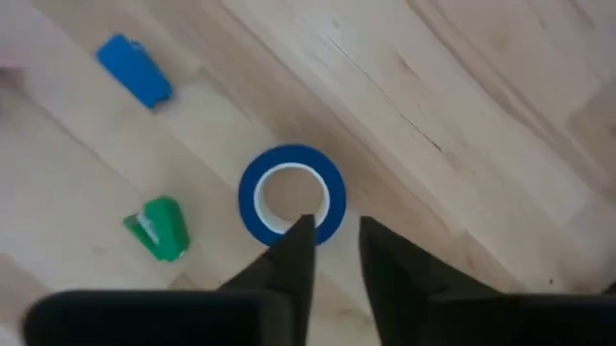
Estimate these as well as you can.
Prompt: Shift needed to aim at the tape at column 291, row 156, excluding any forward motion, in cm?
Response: left by 2.1 centimeters; up by 0.2 centimeters

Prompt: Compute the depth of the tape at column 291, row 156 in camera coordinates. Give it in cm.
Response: approximately 17.9 centimeters

